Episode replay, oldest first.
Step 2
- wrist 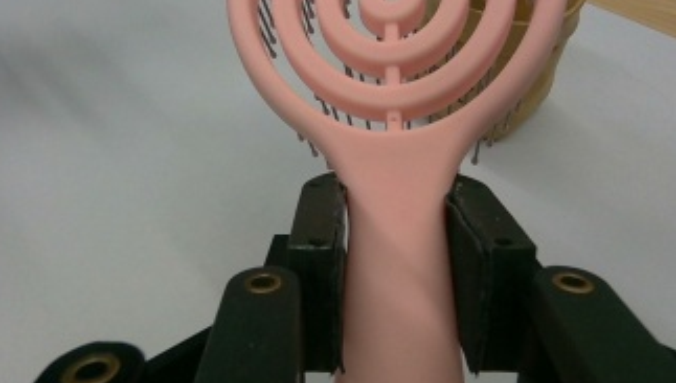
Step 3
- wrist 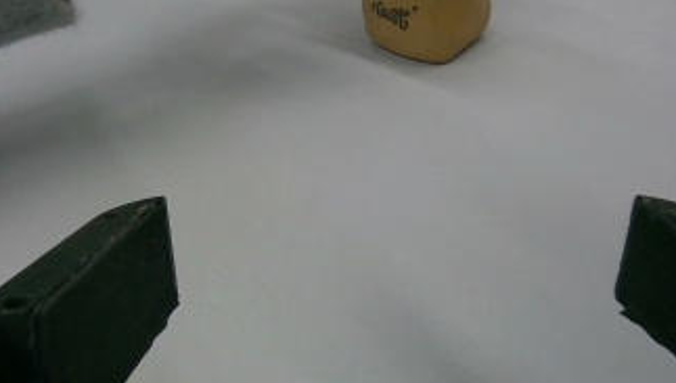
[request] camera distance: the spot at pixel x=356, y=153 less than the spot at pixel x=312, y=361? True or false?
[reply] false
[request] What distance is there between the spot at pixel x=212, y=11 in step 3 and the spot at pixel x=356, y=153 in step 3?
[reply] ~25.8 cm
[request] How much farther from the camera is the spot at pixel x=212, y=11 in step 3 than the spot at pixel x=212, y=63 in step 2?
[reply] 9.4 cm
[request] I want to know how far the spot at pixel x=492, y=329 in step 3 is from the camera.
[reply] ~15.9 cm
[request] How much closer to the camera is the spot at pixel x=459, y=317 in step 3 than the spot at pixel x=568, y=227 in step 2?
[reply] 5.6 cm
